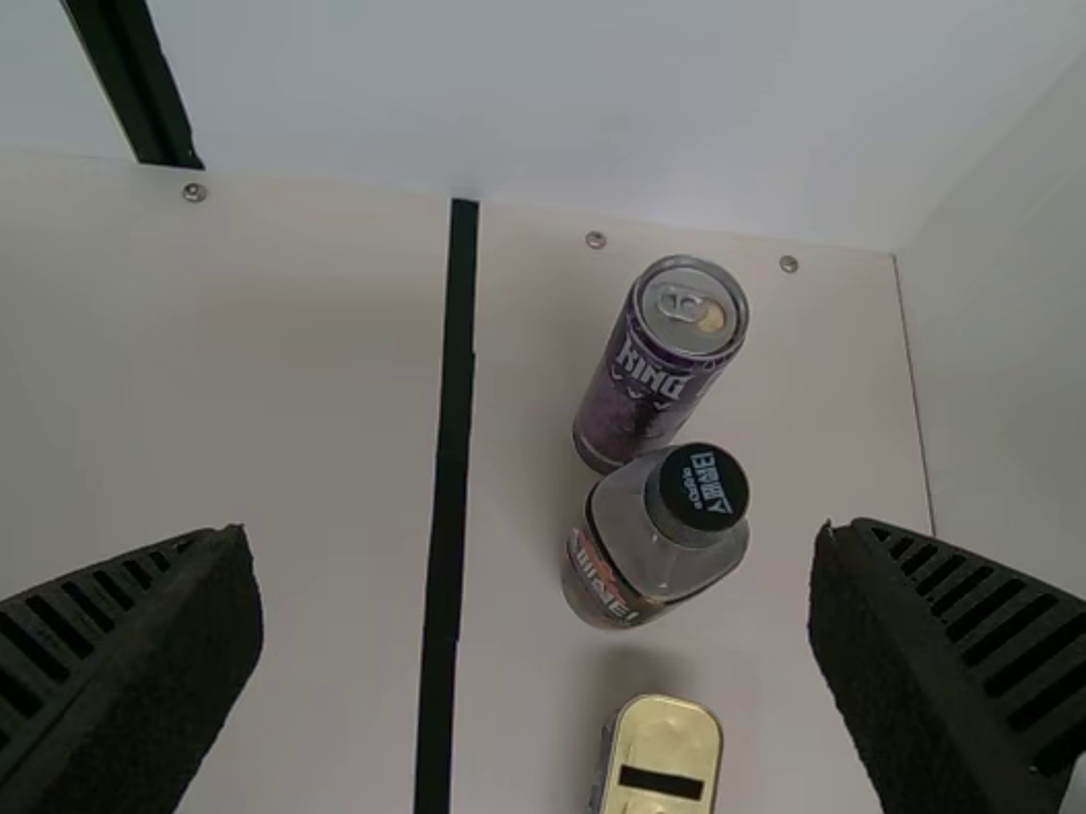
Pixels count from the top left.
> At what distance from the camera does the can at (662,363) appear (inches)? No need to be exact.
14
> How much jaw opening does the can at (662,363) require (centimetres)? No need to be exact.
5
